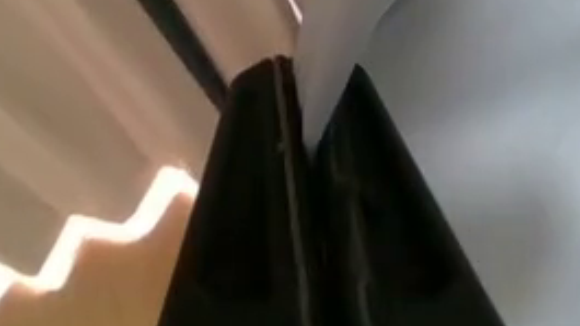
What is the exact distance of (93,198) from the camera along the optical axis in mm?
1067

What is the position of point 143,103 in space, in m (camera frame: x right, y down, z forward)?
(-0.185, -0.075, 0.885)

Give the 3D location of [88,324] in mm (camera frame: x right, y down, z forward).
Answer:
(-336, 267, 1187)

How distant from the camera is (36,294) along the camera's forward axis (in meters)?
1.24

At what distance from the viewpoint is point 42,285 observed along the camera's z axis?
122.8 cm

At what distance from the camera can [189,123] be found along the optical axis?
3.079ft

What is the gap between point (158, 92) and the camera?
87.6cm

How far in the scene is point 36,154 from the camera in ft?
3.09

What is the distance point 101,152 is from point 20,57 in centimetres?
21.8

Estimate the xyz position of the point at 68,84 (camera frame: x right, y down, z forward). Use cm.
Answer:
(-27.1, -9.7, 85.3)

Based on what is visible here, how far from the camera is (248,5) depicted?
2.652 feet

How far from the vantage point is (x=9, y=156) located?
0.93 metres

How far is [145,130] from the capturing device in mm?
942
